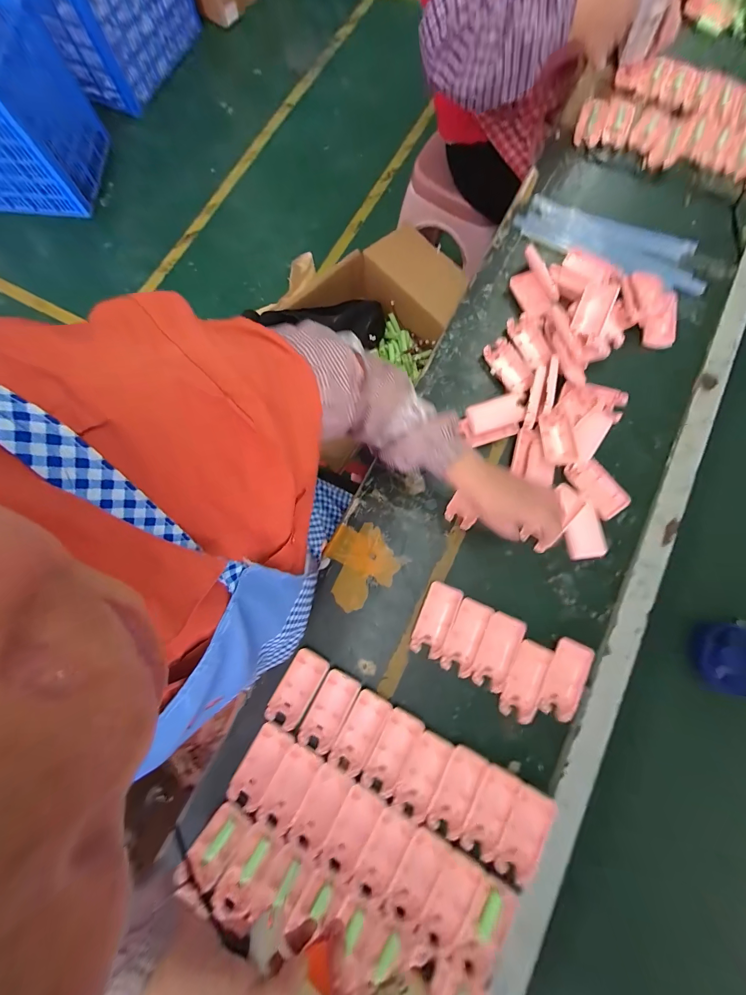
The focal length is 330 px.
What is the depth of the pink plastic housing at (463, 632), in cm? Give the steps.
Opposite edges: (474, 600), (446, 670)
Real span ≈ 9.9 cm
Span in pixels = √((474 - 446)² + (670 - 600)²) = 75 px
Depth = focal length · real span / span in pixels = 330 · 9.9 / 75 = 43.6 cm
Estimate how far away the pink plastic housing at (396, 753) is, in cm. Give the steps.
Opposite edges: (410, 714), (373, 788)
Real span ≈ 10.5 cm
Span in pixels = √((410 - 373)² + (788 - 714)²) = 83 px
Depth = focal length · real span / span in pixels = 330 · 10.5 / 83 = 41.7 cm
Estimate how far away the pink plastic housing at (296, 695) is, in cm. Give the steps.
Opposite edges: (316, 654), (277, 725)
Real span ≈ 10.6 cm
Span in pixels = √((316 - 277)² + (725 - 654)²) = 81 px
Depth = focal length · real span / span in pixels = 330 · 10.6 / 81 = 43.2 cm
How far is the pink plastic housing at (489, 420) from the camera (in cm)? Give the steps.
Opposite edges: (461, 430), (524, 409)
Real span ≈ 10.1 cm
Span in pixels = √((524 - 461)² + (430 - 409)²) = 66 px
Depth = focal length · real span / span in pixels = 330 · 10.1 / 66 = 50.5 cm
